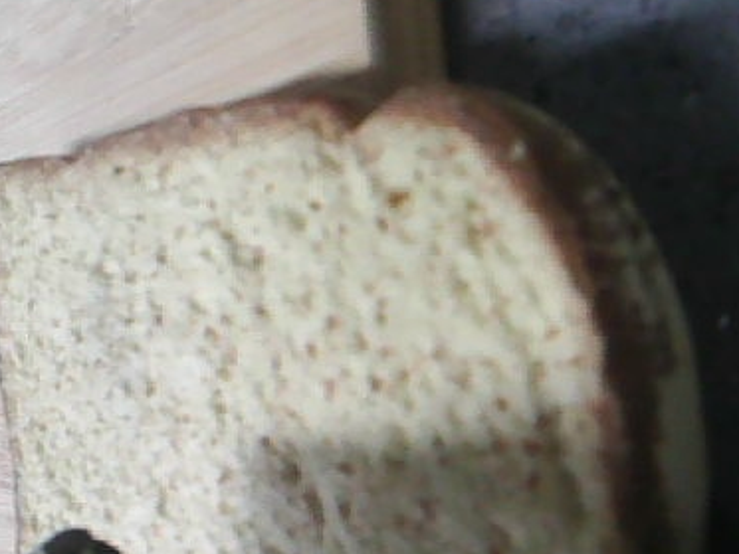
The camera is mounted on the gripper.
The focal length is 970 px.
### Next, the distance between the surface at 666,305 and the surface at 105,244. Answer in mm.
About 95 millimetres, straight-line.

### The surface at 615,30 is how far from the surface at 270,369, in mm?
approx 64 millimetres

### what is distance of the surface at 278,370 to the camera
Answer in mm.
129 millimetres, roughly.

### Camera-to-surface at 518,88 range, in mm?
Its depth is about 142 millimetres.

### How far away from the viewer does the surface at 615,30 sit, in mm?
It's roughly 130 millimetres from the lens.

